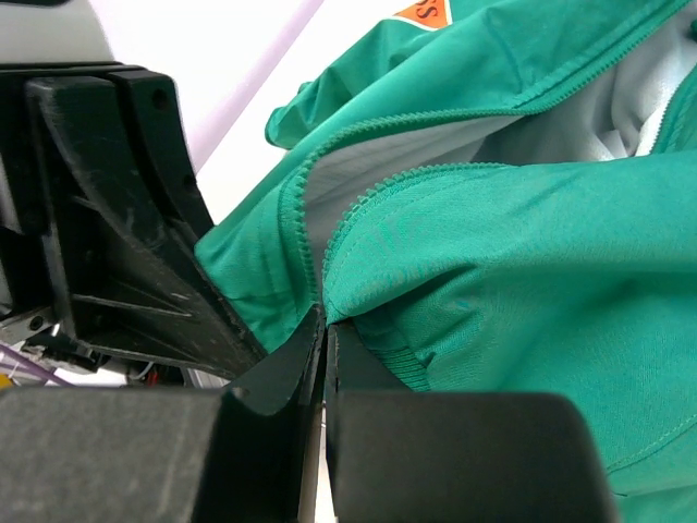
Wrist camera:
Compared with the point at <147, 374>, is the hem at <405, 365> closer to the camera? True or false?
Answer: True.
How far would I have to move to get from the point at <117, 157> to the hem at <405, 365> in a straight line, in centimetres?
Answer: 11.9 cm.
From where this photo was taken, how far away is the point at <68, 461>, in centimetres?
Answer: 3.0 cm.
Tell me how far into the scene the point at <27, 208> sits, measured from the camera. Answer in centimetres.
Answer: 14.0 cm.
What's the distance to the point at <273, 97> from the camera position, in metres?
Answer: 0.665 m.
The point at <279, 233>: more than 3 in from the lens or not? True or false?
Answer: True.
